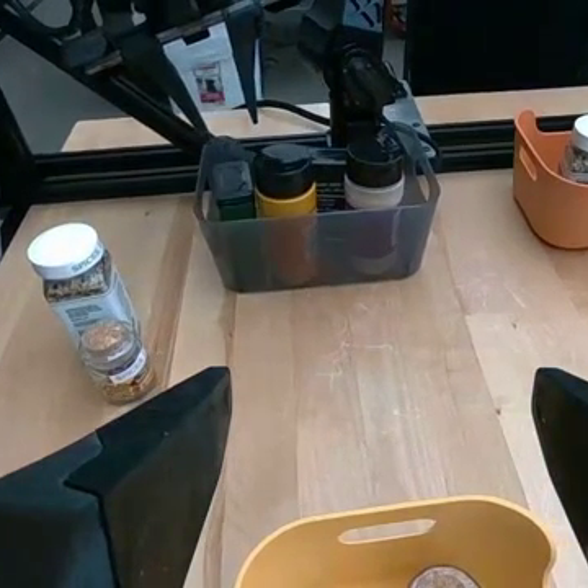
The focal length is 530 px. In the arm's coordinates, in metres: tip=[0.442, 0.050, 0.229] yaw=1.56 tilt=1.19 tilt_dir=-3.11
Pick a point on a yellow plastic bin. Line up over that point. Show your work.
Yellow plastic bin: pixel (487, 539)
Where the gripper would land: below the image
Offset right in the image ≈ 0.049 m
Offset up in the image ≈ 0.042 m
Image right, in the arm's axes = (cos(yaw), sin(yaw)) = (cos(1.56), sin(1.56)) = (0.011, 1.000)
Image up, in the arm's axes = (-sin(yaw), cos(yaw)) = (-1.000, 0.011)
Move = offset right · image right + offset up · image up = 0.049 · (0.011, 1.000) + 0.042 · (-1.000, 0.011) = (-0.041, 0.049) m
Target = tip + move = (0.442, 0.050) + (-0.041, 0.049) = (0.401, 0.099) m
Distance to move = √((-0.041)² + 0.049²) = 0.064 m
Lined up before moving (within 0.02 m)? 0.064 ≥ 0.02, so no
